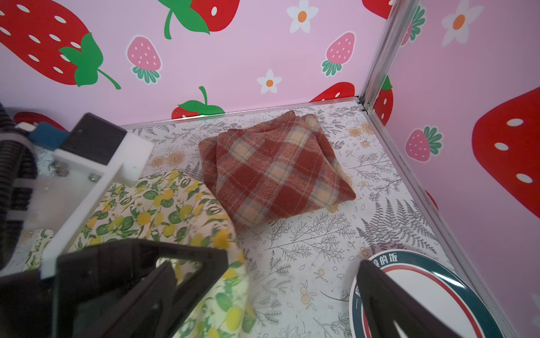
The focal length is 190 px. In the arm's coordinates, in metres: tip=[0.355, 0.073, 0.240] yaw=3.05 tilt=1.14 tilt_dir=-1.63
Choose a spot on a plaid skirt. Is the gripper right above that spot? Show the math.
Plaid skirt: pixel (274, 169)
Going straight down, the gripper lands at: (274, 306)
Offset right in the picture: about 0.007 m
Offset up in the picture: about 0.200 m
Picture right, in the arm's axes = (cos(yaw), sin(yaw)) = (cos(3.05), sin(3.05)) = (-0.996, 0.091)
Picture up, in the arm's axes = (-sin(yaw), cos(yaw)) = (-0.091, -0.996)
Move = offset right * picture right + offset up * picture up = 0.007 * (-0.996, 0.091) + 0.200 * (-0.091, -0.996) = (-0.025, -0.199) m
New position = tip + move = (0.355, 0.073) + (-0.025, -0.199) = (0.330, -0.126) m
Length of the move = sqrt((-0.025)^2 + (-0.199)^2) = 0.201 m
Lined up (within 0.02 m)? 0.201 >= 0.02, so no
